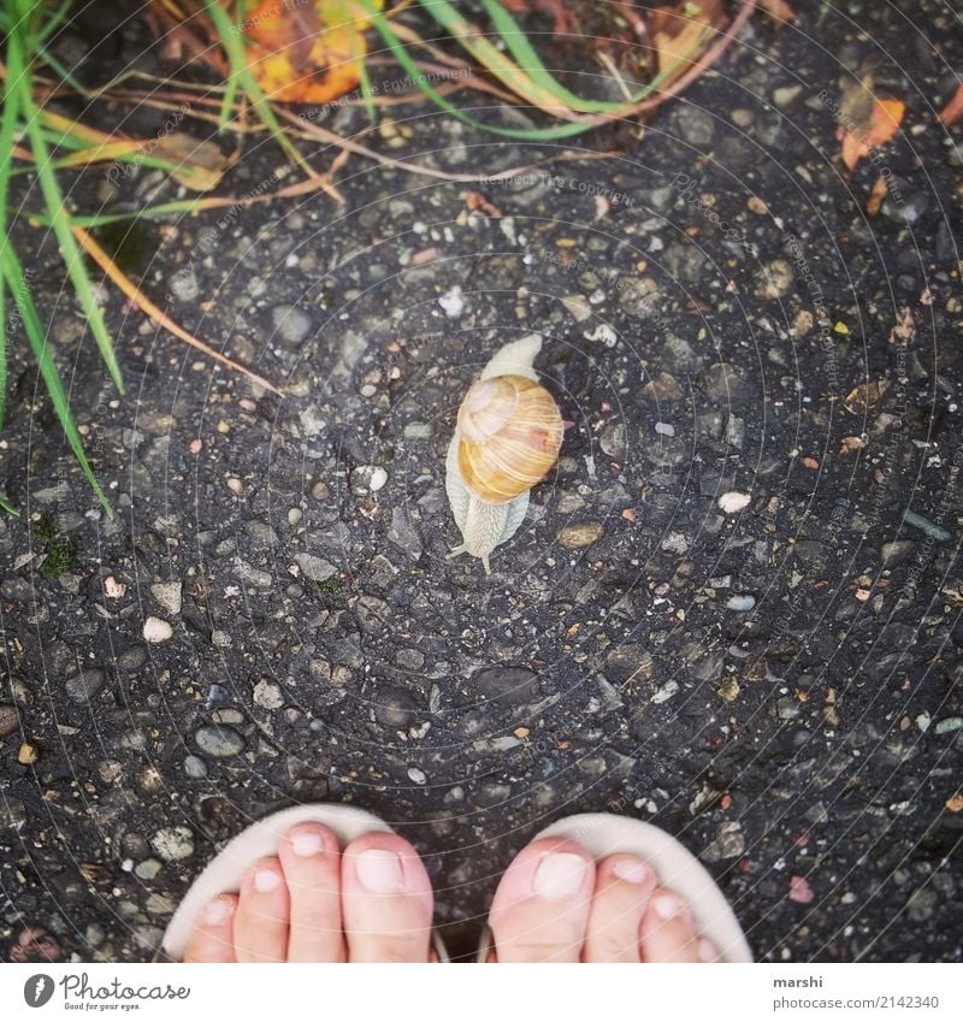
How far from the camera would you say the fallen leaf @ column 866, row 120 is, in centimetres?
Answer: 53.3
Checking: how far is the surface at column 638, row 23 from my camera right now, in centimetres?
Answer: 53.5
Depth reading at the surface at column 484, row 854, in centimetres?
Answer: 52.7
Tell me how far into the scene the surface at column 880, row 707 sits, measured from the camera. (Unit: centimetres)
Answer: 52.0
Give me the direct distance from the fallen leaf @ column 866, row 120 to the surface at column 509, row 200. (Unit: centimetres)
Answer: 13.8
depth of the surface at column 509, row 200
(Unit: centimetres)
Answer: 53.3
What's the 3D distance the surface at column 880, row 707 to the surface at column 638, row 23, in centimetres?
Answer: 27.3
